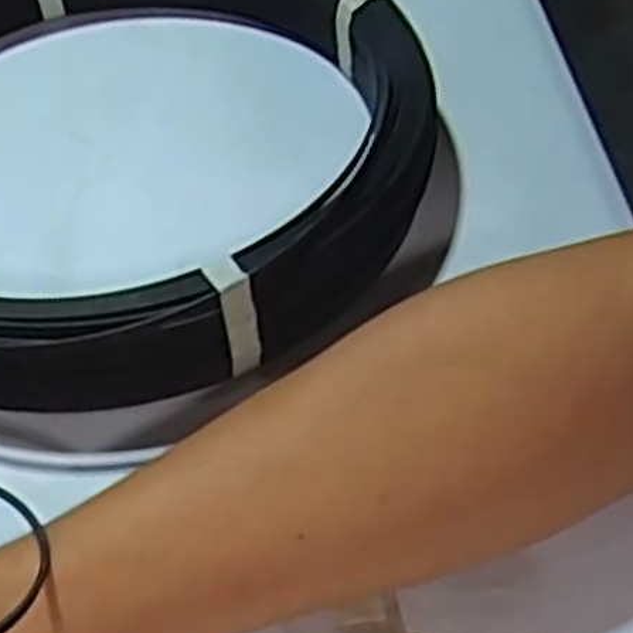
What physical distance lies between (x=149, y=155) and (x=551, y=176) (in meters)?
0.20

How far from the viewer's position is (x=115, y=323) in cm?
36.3

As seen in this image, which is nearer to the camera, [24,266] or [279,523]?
[279,523]

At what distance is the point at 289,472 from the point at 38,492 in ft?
0.40

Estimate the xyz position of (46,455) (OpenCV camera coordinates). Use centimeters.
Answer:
(-10.3, 5.3, 38.3)

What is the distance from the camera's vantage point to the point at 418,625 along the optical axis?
34.0 cm

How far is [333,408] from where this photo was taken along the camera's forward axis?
0.31m

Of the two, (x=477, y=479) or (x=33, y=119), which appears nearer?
(x=477, y=479)

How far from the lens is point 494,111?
523mm

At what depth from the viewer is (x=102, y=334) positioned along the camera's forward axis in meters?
0.36

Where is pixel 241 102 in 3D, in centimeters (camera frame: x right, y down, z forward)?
(-3.9, -11.1, 52.4)

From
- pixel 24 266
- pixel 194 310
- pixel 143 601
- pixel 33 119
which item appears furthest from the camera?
pixel 33 119

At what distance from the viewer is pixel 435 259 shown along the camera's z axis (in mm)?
452

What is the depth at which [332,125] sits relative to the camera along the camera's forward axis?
49.8 centimetres

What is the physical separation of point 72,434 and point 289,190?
163 mm

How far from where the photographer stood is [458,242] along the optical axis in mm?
459

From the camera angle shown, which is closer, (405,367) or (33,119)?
(405,367)

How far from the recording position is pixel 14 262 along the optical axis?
0.45 m

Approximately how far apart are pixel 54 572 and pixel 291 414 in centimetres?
8.3

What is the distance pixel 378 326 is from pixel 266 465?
6.0 cm

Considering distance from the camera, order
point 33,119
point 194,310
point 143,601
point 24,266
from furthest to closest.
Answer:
point 33,119
point 24,266
point 194,310
point 143,601

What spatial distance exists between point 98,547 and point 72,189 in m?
0.24

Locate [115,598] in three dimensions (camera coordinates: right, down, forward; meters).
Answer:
(-0.057, 0.080, 0.289)
